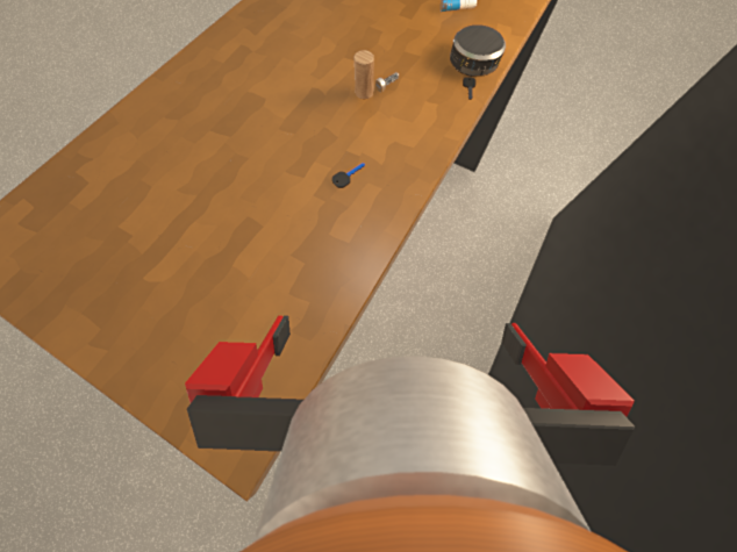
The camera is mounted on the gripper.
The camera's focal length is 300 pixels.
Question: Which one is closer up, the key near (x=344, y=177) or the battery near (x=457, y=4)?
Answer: The key.

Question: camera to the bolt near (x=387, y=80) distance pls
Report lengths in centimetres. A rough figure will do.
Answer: 49 cm.

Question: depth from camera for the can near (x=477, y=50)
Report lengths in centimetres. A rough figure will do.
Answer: 49 cm.

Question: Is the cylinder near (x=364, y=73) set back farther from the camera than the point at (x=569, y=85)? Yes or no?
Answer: No.

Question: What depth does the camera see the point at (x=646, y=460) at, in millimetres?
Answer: 330 mm.

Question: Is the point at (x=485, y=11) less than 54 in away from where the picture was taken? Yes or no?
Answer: Yes.

